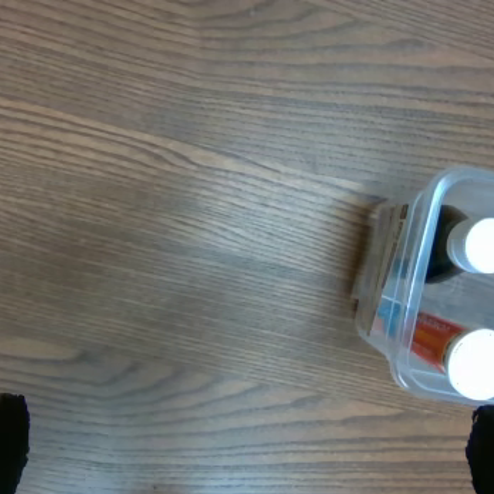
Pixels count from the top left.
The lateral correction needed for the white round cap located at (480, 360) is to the right.
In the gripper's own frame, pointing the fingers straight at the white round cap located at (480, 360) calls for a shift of 11 cm right and 7 cm down.
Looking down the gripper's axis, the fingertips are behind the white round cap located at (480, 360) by 10 cm.
